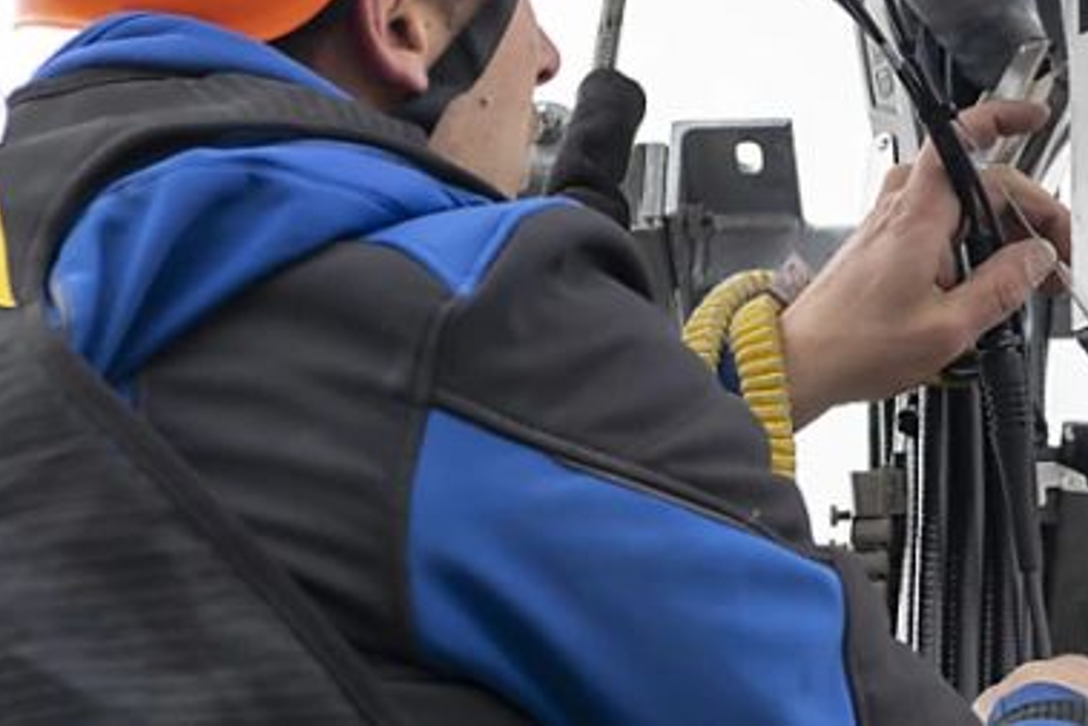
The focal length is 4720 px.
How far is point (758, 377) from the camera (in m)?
3.94
